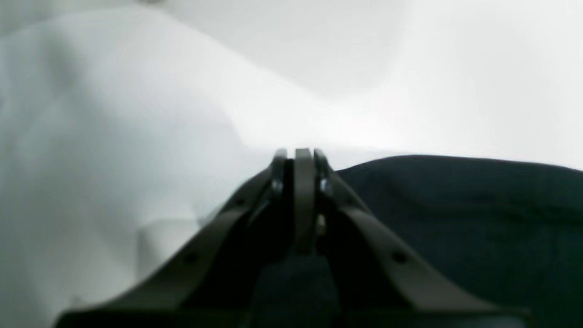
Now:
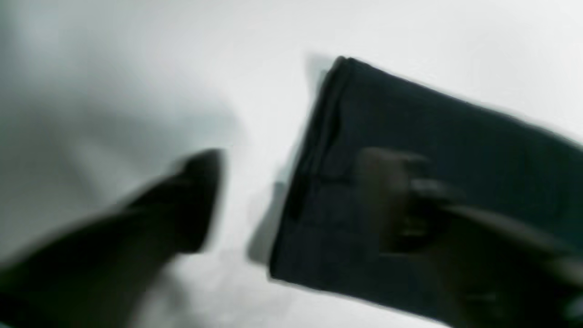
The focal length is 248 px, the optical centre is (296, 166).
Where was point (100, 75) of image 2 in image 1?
[15, 279]
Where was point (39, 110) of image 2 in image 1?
out of view
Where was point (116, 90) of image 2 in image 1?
[31, 296]
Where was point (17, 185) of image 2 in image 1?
out of view
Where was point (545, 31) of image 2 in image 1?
[539, 138]
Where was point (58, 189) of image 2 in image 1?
out of view
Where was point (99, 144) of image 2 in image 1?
out of view
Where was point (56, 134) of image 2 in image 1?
out of view
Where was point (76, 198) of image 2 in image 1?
out of view
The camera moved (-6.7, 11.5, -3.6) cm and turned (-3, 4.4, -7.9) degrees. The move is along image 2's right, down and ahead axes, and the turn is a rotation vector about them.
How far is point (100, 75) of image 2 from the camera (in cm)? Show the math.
In image 1: (15, 279)
Lens distortion: too large to triangulate
Depth by eye ≈ 19.4 cm
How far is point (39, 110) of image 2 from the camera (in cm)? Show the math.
In image 1: out of view, so can't triangulate
Depth by eye ≈ 19.0 cm
